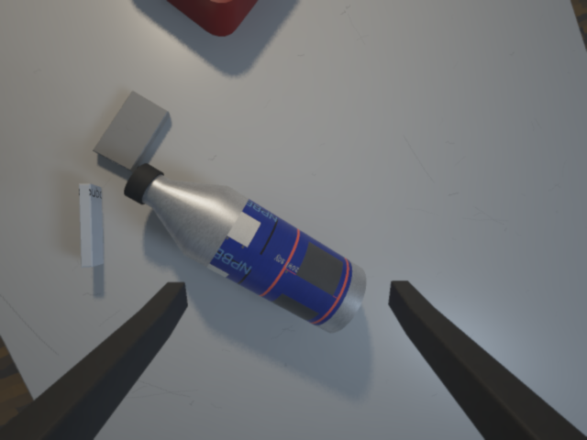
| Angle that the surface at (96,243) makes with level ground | 90 degrees |
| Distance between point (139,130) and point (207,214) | 0.109 meters |
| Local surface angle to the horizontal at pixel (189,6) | 90 degrees |
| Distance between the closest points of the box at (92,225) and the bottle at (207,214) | 0.029 meters |
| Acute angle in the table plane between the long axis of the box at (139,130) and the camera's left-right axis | 62 degrees |
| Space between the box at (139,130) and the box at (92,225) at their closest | 0.024 meters |
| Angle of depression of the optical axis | 76 degrees |
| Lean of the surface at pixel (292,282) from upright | 74 degrees |
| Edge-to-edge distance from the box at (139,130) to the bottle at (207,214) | 0.018 meters |
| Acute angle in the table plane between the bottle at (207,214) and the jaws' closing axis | 31 degrees |
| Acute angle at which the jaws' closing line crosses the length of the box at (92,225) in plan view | 88 degrees |
